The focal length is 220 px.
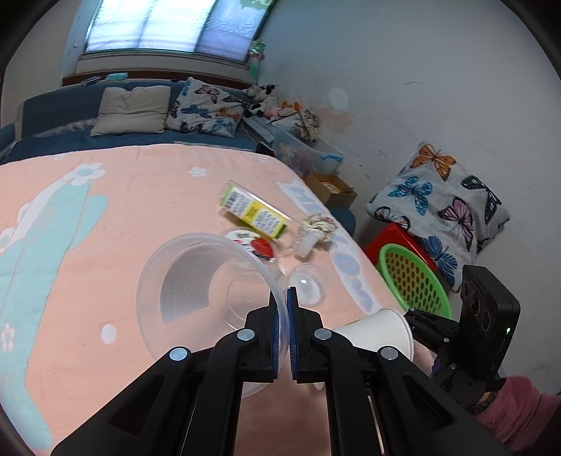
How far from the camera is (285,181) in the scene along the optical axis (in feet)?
1.77

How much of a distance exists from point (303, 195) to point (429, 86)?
3.477 feet

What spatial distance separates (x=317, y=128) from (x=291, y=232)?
1328mm

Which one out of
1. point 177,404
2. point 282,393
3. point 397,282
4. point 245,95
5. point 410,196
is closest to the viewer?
point 177,404

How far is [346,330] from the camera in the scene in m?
0.17

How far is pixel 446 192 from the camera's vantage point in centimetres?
67.8

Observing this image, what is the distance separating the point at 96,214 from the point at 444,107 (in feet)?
4.51

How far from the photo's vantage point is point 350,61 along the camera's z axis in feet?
3.48

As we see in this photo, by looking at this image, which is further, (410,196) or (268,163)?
(410,196)

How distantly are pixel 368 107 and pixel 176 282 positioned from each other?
1.41 m

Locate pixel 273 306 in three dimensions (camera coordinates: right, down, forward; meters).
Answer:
(-0.003, 0.031, 0.094)

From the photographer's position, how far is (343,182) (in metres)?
1.31

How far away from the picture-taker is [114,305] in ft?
0.58

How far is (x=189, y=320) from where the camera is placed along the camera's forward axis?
0.426 ft

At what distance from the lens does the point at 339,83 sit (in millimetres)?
1184

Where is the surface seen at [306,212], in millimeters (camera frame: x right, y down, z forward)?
(58, -57, 461)

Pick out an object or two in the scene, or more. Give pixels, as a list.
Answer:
- green mesh basket (414, 276)
- clear plastic strawberry-label tub (210, 291)

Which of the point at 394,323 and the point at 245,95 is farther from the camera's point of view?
the point at 245,95
